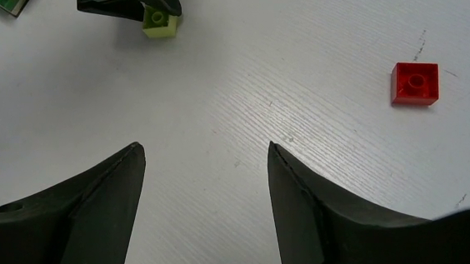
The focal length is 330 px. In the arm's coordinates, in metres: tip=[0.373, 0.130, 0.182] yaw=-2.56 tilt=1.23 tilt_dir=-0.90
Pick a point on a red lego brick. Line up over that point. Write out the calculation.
Red lego brick: pixel (414, 80)
Spot straight below the gripper: (254, 190)
Offset right in the picture: about 0.143 m
Offset up in the picture: about 0.089 m
Picture right, in the arm's axes = (cos(yaw), sin(yaw)) = (cos(-2.56), sin(-2.56)) = (-0.836, -0.549)
Picture up, in the arm's axes = (-sin(yaw), cos(yaw)) = (0.549, -0.836)
Move = offset right * picture right + offset up * picture up = 0.143 * (-0.836, -0.549) + 0.089 * (0.549, -0.836) = (-0.071, -0.153) m
Goal = tip + move = (0.373, 0.130) + (-0.071, -0.153) = (0.302, -0.023) m
Distance to move = sqrt((-0.071)^2 + (-0.153)^2) = 0.169 m
Lined up already (within 0.02 m)? 0.169 >= 0.02, so no
